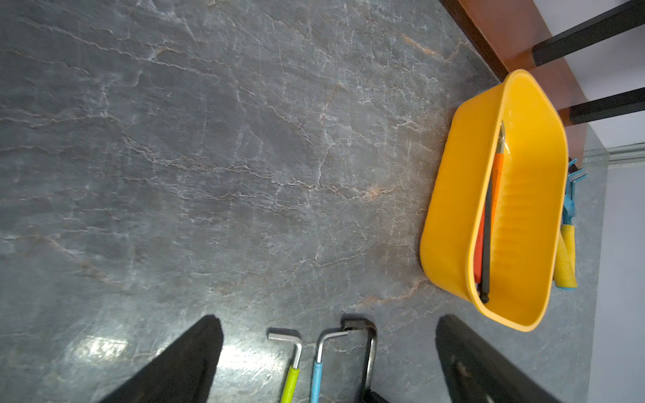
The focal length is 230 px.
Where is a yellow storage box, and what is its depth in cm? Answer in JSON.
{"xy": [516, 102], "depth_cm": 27.4}
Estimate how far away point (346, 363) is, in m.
0.209
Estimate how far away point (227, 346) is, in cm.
16.4
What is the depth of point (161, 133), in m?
0.149
